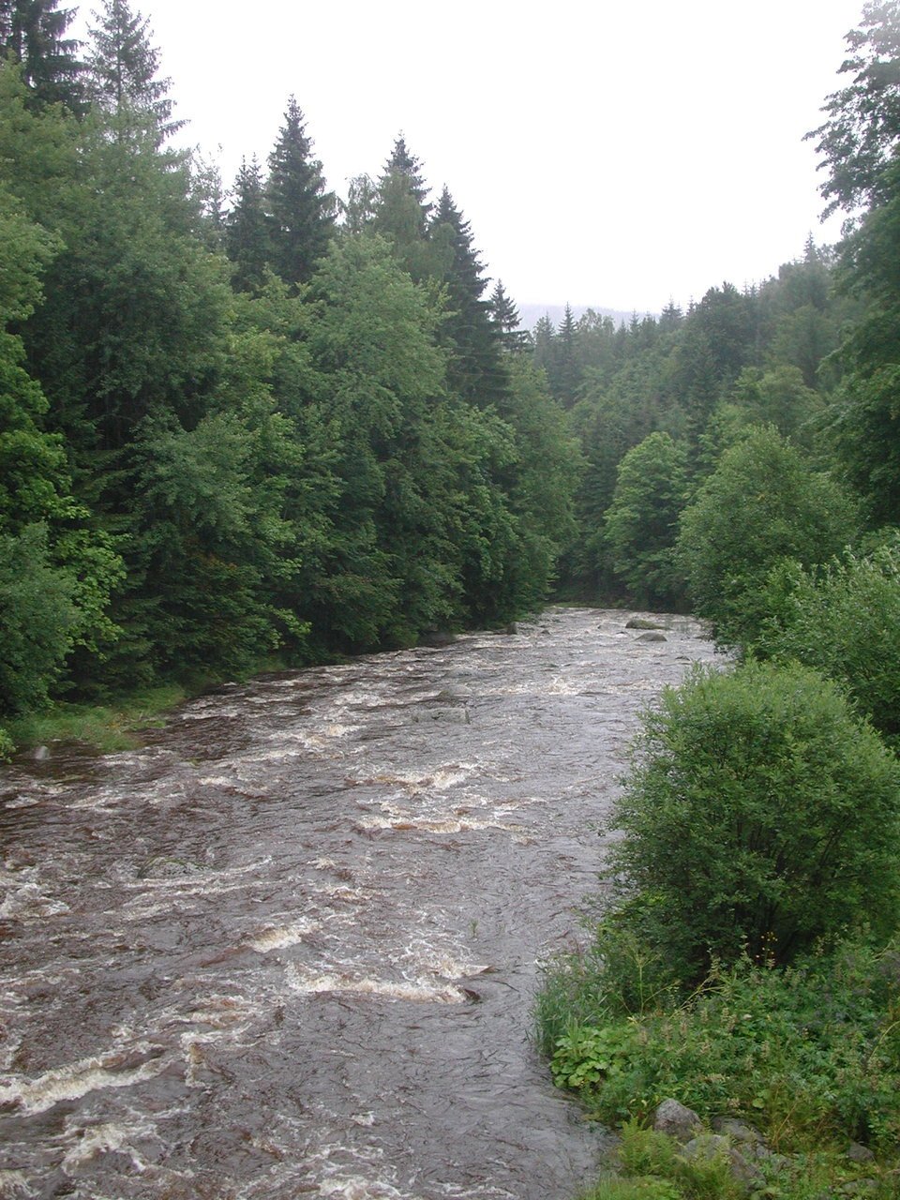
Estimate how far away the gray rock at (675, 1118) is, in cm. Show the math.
Edge pixels: (655, 1110), (702, 1131)
True size ≈ 35.1 cm
Size in the image = √((702 - 655)² + (1131 - 1110)²) = 51 px
Focal length ≈ 970 px
Distance from the camera = focal length · true size / size in the image = 970 · 35.1 / 51 = 667.6 cm
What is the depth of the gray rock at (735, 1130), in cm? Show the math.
Edge pixels: (712, 1121), (765, 1141)
True size ≈ 38.1 cm
Size in the image = √((765 - 712)² + (1141 - 1121)²) = 57 px
Distance from the camera = focal length · true size / size in the image = 970 · 38.1 / 57 = 648.4 cm
